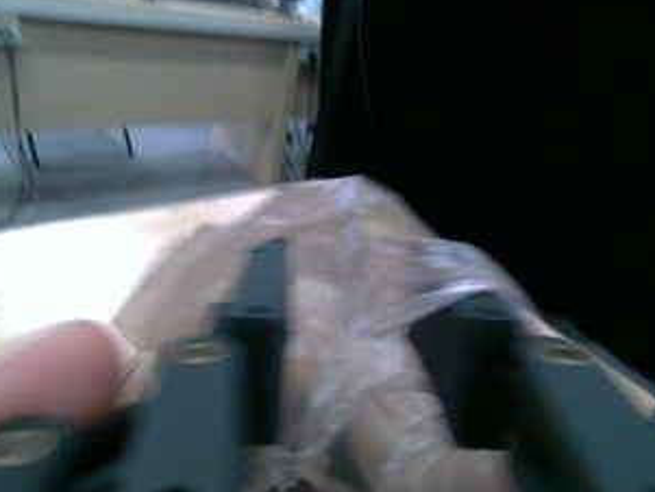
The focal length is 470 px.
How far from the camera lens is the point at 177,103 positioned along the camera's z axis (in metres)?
1.71

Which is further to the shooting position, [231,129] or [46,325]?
[231,129]

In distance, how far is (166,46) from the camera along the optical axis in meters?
1.58

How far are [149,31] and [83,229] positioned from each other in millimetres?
1255

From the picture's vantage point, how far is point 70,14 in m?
1.34

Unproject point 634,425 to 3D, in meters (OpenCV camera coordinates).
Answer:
(0.039, 0.023, 0.061)

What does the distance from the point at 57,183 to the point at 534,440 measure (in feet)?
7.03

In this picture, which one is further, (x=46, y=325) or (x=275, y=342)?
(x=46, y=325)

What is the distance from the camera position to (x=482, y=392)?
87mm

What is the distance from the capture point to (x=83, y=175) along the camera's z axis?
1.98 meters

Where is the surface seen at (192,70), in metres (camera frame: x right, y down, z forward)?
(-0.486, -0.630, 1.684)

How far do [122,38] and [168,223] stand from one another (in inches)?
47.44

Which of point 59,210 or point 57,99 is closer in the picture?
point 57,99

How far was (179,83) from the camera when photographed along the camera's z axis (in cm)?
167.7

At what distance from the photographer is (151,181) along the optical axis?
2.05 m

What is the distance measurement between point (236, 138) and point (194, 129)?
45.9 centimetres

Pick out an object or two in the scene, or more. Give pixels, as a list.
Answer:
- bag [360, 260]

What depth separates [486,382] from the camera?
8.6 centimetres
